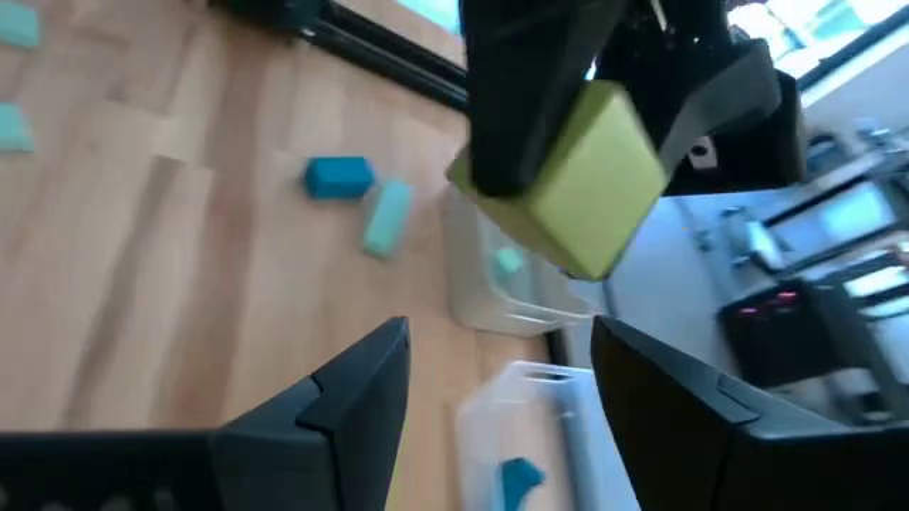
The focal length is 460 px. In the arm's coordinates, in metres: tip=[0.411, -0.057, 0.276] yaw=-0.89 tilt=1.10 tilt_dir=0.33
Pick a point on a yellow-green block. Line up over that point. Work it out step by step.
Yellow-green block: pixel (585, 178)
Spot straight below the gripper: (237, 498)
Error right in the image: about -0.001 m
Error up in the image: about 0.025 m
Image right, in the arm's axes = (cos(yaw), sin(yaw)) = (cos(-0.89), sin(-0.89)) = (0.629, -0.777)
Image up, in the arm's axes = (-sin(yaw), cos(yaw)) = (0.777, 0.629)
Move = error right * image right + error up * image up = -0.001 * (0.629, -0.777) + 0.025 * (0.777, 0.629) = (0.019, 0.017) m
Target = tip + move = (0.411, -0.057) + (0.019, 0.017) = (0.430, -0.040) m
Distance to move = sqrt(0.019^2 + 0.017^2) = 0.025 m
Lined up before moving (within 0.02 m)? 0.025 >= 0.02, so no
